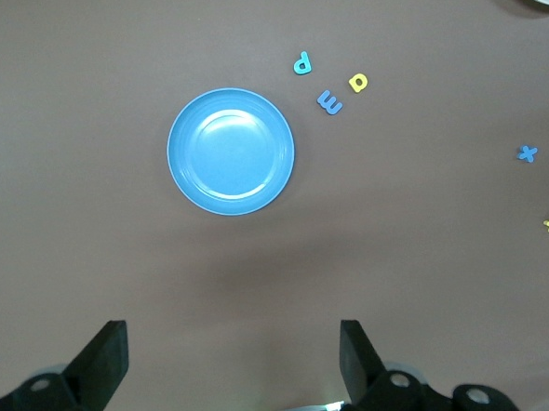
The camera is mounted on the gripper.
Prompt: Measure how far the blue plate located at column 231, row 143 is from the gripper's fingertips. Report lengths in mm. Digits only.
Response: 436

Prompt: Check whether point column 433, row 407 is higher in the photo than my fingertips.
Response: no

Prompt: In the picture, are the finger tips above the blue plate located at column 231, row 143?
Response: no

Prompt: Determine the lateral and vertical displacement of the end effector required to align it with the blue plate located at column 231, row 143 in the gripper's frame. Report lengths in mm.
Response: left by 33 and up by 103

